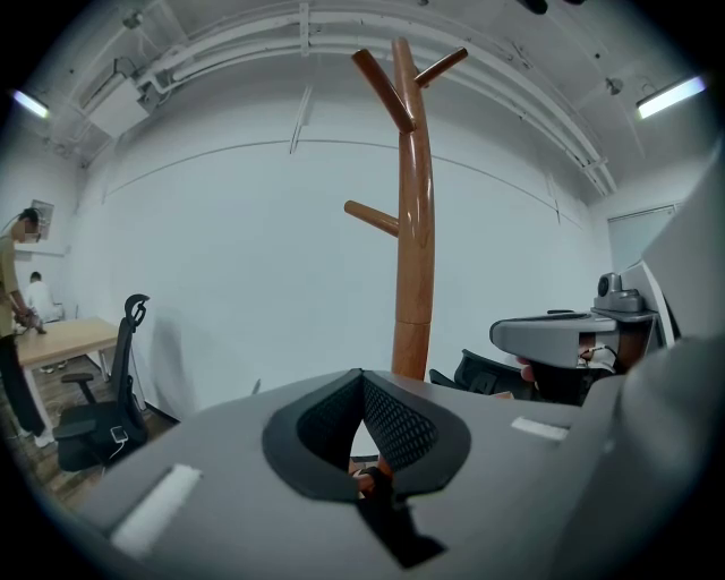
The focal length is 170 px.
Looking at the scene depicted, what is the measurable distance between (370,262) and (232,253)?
0.798 m

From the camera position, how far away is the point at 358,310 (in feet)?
2.994

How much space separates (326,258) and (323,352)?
51.5 centimetres

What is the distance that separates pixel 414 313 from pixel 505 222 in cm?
144.2

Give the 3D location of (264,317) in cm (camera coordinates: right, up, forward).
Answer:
(-54.1, -16.5, 85.8)

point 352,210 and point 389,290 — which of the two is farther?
point 389,290

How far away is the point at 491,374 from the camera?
0.405m

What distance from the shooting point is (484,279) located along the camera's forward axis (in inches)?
38.77

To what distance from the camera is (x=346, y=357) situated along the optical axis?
2.975 ft

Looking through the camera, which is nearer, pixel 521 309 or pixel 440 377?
pixel 440 377

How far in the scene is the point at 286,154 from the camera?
0.859 meters

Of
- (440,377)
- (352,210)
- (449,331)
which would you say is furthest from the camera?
(449,331)

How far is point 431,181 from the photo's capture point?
0.444 feet

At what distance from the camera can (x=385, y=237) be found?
925 millimetres

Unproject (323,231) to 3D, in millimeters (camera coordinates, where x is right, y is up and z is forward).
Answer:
(-215, 306, 892)

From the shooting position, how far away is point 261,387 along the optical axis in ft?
2.780

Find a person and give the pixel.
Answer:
(18, 305)

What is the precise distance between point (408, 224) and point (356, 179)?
969mm
